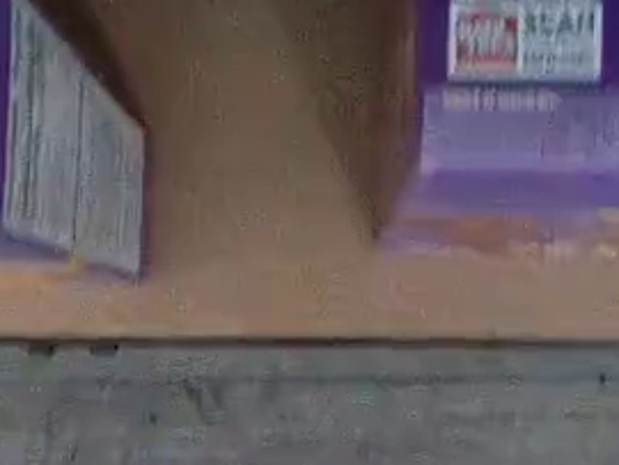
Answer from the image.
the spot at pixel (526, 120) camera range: 22.7cm
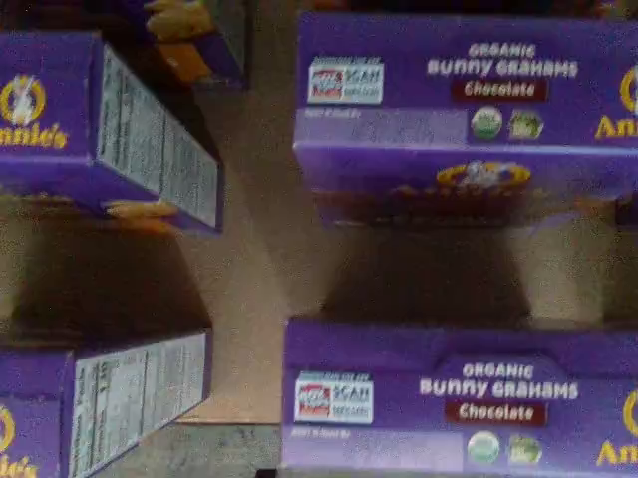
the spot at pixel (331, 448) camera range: 19.0cm
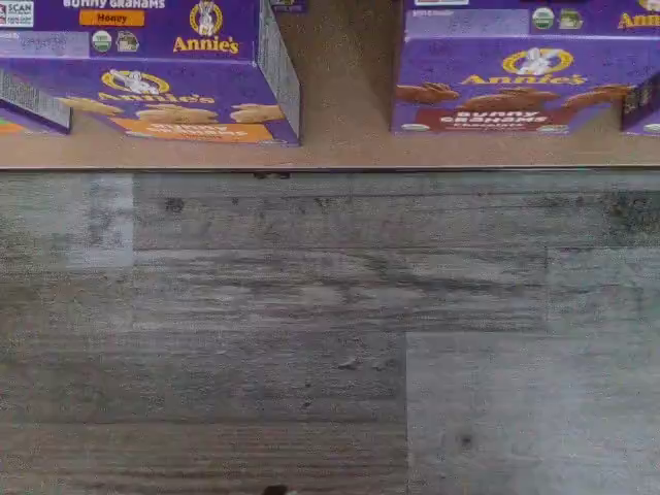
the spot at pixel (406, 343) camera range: 55.6cm
